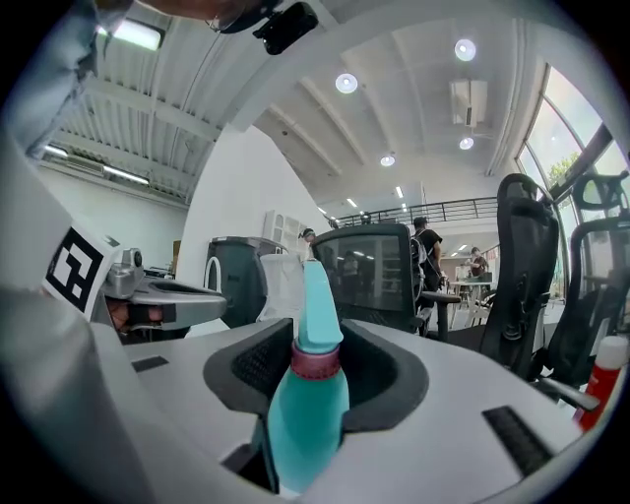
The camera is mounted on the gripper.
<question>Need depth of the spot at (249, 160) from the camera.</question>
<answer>Roughly 2311 millimeters.</answer>
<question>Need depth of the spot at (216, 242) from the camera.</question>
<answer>Roughly 1145 millimeters.</answer>
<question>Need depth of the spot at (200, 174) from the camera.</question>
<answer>Roughly 2118 millimeters.</answer>
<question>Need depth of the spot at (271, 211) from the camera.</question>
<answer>Roughly 2669 millimeters.</answer>
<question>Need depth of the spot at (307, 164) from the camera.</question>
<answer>Roughly 6221 millimeters.</answer>
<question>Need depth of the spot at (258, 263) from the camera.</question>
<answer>Roughly 1102 millimeters.</answer>
